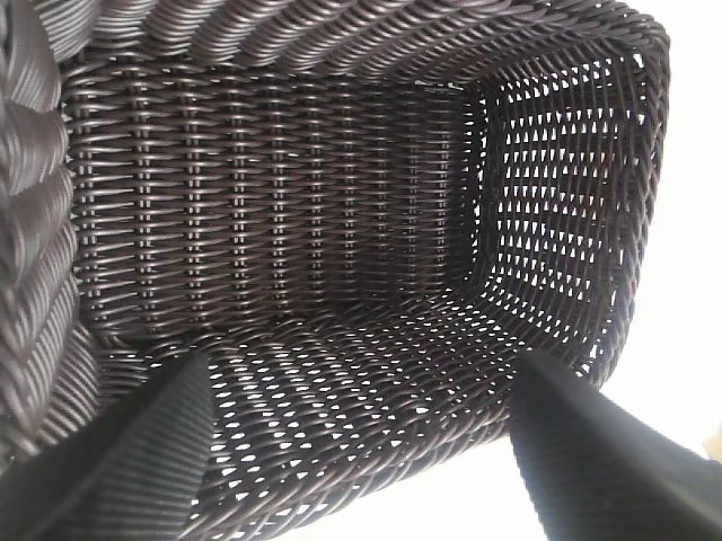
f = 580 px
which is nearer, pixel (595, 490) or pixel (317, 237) Pixel (595, 490).
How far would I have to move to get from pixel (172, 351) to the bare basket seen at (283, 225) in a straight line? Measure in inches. 3.1in.
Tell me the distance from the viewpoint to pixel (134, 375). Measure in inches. 9.4in.
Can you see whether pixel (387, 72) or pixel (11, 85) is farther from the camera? Pixel (387, 72).
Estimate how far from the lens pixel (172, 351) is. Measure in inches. 10.3in.
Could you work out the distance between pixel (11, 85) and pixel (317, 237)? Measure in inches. 7.1in.
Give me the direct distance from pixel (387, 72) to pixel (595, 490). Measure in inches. 9.5in.
